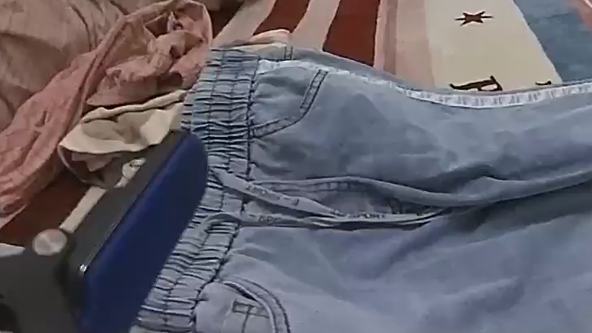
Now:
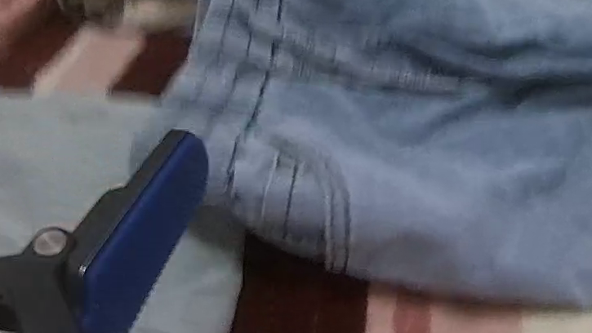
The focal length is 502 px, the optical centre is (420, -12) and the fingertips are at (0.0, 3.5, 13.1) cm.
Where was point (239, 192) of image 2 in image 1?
[202, 331]
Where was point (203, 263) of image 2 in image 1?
out of view
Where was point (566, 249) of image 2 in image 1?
out of view
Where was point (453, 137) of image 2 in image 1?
[413, 266]
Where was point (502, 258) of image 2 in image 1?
out of view
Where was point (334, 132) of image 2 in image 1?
[294, 272]
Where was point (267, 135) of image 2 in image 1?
[231, 279]
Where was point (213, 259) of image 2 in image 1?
out of view
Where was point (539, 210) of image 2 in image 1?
[487, 330]
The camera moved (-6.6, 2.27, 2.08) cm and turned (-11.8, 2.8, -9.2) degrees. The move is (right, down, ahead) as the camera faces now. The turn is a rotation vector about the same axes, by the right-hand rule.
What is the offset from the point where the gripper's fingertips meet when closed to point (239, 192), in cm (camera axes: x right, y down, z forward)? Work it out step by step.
In image 1: (202, 331)
Lens distortion: too large to triangulate
Estimated depth ~ 19.6 cm
Right of the camera ~ -7.9 cm
Down from the camera ~ 8.9 cm
Offset = (right, down, depth) - fingertips = (-7.9, 8.9, 19.6) - (0.0, 3.5, 13.1) = (-7.9, 5.4, 6.5) cm
Would the fingertips close on that exact spot? no
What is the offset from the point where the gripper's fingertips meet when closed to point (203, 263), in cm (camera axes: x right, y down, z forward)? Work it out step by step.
In image 1: out of view, so can't triangulate
Estimated depth ~ 20.2 cm
Right of the camera ~ -10.6 cm
Down from the camera ~ 13.5 cm
Offset = (right, down, depth) - fingertips = (-10.6, 13.5, 20.2) - (0.0, 3.5, 13.1) = (-10.6, 10.0, 7.1) cm
Would the fingertips close on that exact spot? no
